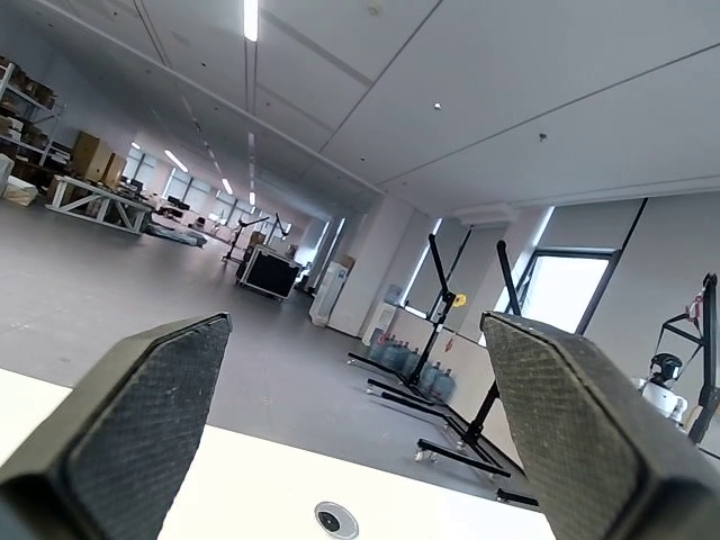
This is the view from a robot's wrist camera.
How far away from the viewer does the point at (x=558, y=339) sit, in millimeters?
roughly 69 mm
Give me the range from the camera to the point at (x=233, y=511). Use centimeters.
roughly 35.2 cm
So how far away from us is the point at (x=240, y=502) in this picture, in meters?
roughly 0.368 m
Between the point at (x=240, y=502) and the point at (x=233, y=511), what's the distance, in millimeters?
roughly 16 mm
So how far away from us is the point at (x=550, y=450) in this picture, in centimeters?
roughly 6.7 cm
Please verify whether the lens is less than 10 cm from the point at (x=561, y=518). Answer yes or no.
yes
